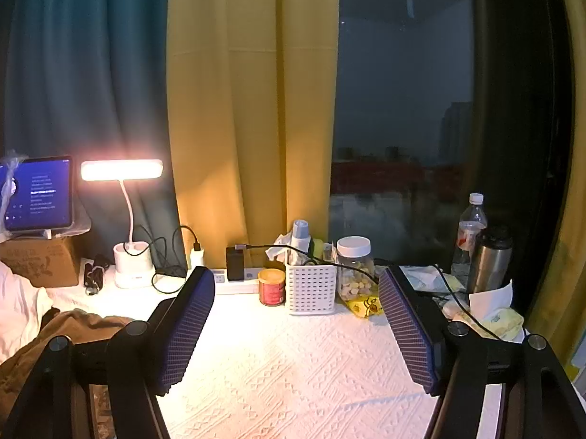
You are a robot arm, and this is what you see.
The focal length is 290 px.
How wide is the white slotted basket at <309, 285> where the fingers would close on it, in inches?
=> 3.7 inches
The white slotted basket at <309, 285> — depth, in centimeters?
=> 52.1 centimeters
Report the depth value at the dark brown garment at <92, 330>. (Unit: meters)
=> 0.374 meters
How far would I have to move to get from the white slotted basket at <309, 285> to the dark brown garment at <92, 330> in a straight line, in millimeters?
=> 411 millimeters
